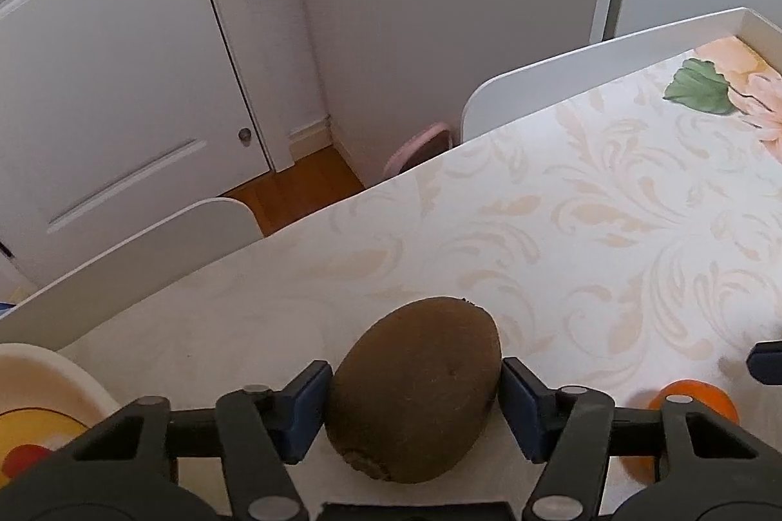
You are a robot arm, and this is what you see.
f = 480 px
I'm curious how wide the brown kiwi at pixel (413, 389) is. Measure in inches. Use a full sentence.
The brown kiwi at pixel (413, 389) is roughly 2 inches across.
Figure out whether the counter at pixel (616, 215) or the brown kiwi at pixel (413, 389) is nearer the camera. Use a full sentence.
Looking at the brown kiwi at pixel (413, 389) and the counter at pixel (616, 215), what sits nearer the lens is the brown kiwi.
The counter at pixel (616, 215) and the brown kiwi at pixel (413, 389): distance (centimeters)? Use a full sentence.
The straight-line distance between the counter at pixel (616, 215) and the brown kiwi at pixel (413, 389) is 14 centimeters.
